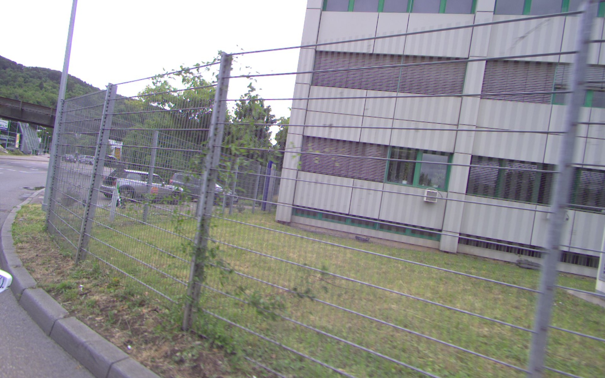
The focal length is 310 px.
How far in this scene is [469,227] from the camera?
13266 mm

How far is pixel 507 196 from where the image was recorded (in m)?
13.2

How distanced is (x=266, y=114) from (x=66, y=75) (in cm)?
872

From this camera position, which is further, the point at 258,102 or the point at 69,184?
the point at 69,184

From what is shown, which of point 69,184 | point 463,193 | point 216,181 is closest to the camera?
point 216,181

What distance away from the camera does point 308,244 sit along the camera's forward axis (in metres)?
8.60

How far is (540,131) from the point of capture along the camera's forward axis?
1586mm

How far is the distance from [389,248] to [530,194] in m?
6.70

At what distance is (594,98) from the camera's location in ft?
5.20

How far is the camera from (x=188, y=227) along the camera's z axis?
335 inches

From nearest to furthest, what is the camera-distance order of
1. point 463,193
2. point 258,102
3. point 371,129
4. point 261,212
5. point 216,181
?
point 371,129
point 258,102
point 216,181
point 463,193
point 261,212

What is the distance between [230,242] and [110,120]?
363 cm

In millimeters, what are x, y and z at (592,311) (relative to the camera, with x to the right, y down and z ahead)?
(4793, 1823, 5162)

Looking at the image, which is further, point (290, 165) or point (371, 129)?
point (290, 165)

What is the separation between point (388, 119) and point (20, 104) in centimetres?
4210

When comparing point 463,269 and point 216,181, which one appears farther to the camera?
point 463,269

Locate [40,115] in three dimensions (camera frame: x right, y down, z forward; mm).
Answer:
(-27229, -8123, 32133)

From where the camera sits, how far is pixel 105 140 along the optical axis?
4.29 metres

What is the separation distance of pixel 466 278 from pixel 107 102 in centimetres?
772

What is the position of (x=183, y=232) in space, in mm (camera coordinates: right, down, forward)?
(-2918, 821, 7516)

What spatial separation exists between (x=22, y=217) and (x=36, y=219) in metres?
0.47

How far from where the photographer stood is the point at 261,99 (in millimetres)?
2633

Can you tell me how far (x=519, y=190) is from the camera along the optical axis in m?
13.2
